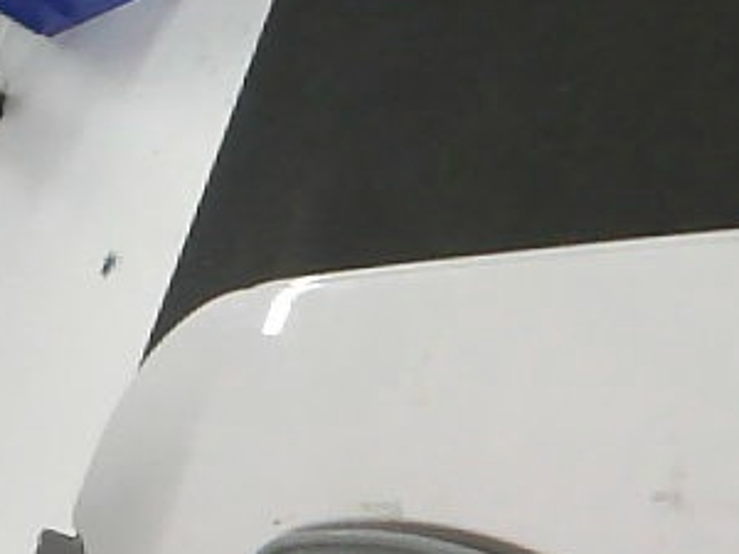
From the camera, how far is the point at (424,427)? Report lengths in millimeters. Approximately 275 millimeters.
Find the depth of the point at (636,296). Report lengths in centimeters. Approximately 24.3 centimeters.
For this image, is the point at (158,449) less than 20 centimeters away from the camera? Nope.
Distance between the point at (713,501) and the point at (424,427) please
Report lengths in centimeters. Approximately 8.3 centimeters.
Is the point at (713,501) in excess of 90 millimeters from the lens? Yep.
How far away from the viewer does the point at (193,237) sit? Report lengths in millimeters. Approximately 773 millimeters.
